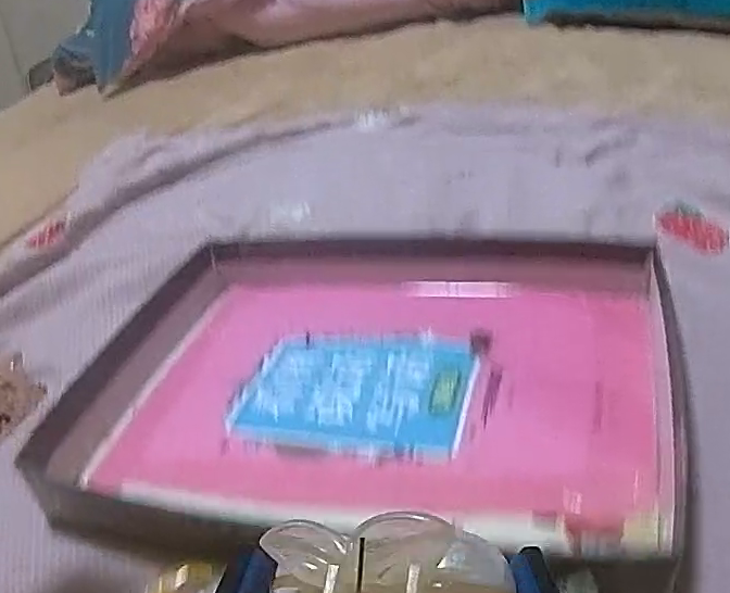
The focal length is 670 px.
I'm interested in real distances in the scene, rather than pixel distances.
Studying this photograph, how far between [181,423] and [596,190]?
1.162 ft

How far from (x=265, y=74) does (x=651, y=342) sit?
0.934 m

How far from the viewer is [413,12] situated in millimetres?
1257

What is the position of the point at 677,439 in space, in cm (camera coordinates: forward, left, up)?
(24.6, -12.8, -5.5)

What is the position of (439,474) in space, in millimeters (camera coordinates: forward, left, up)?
(292, -34, -80)

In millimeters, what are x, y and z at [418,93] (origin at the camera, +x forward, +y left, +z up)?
(826, -66, 261)

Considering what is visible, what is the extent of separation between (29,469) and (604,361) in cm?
30.0

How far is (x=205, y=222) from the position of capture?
55.6 cm

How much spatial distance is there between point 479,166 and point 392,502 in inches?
14.23

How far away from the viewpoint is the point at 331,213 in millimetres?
530

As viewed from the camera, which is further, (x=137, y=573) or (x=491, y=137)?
(x=491, y=137)

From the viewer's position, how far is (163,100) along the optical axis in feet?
3.701

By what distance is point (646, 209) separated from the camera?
46.6cm

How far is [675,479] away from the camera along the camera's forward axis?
229 millimetres

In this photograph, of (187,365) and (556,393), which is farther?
(187,365)

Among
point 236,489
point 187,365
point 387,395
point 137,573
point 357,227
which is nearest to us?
point 137,573

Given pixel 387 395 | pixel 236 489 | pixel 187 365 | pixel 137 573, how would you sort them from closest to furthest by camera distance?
pixel 137 573
pixel 236 489
pixel 387 395
pixel 187 365

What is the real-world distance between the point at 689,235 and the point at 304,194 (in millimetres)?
315

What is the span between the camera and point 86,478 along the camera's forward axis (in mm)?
331

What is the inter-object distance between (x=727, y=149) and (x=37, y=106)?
1.518 metres

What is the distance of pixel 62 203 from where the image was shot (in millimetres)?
753

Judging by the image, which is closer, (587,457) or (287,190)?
(587,457)

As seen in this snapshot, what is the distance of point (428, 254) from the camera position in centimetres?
42.3
